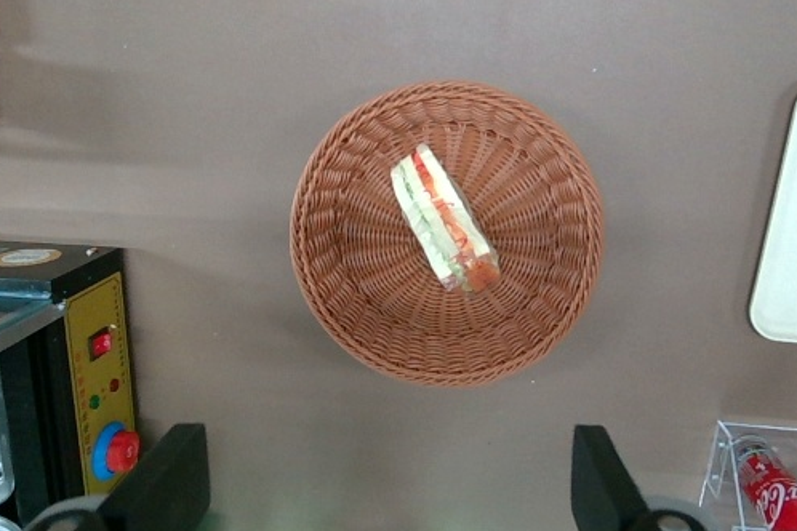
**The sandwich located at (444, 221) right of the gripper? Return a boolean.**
true

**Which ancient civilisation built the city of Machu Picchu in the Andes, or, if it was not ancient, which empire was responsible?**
Machu Picchu was built by the Inca Empire in the fifteenth century.

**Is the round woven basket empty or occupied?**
It is occupied.

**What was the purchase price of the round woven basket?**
The photo cannot show that.

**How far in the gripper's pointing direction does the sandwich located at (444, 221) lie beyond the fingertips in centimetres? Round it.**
37 centimetres

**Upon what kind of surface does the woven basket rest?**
A plain grey surface.

